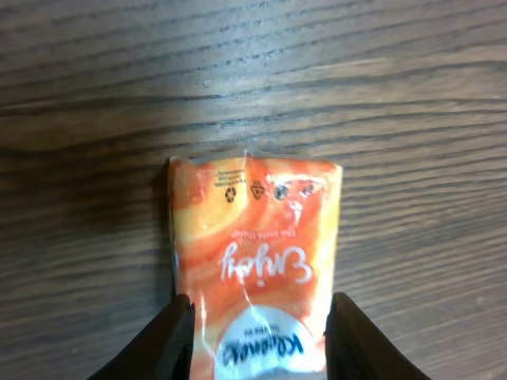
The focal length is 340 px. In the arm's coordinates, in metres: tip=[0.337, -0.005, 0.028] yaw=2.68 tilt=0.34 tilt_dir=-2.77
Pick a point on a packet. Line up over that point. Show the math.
Packet: at (259, 321)
Spot straight below the gripper: (243, 292)
Gap right in the picture ≈ 0.005 m
Gap up in the picture ≈ -0.010 m
Picture right, in the arm's axes = (cos(yaw), sin(yaw)) = (cos(2.68), sin(2.68)) = (-0.895, 0.445)
Picture up, in the arm's axes = (-sin(yaw), cos(yaw)) = (-0.445, -0.895)
Move = gap right × picture right + gap up × picture up = 0.005 × (-0.895, 0.445) + (-0.010) × (-0.445, -0.895) = (0.000, 0.011) m
Target = tip + move = (0.337, -0.005) + (0.000, 0.011) = (0.337, 0.006) m
Length of the move = √(0.000² + 0.011²) = 0.011 m
Lined up before the move (within 0.02 m)? 0.011 < 0.02, so yes
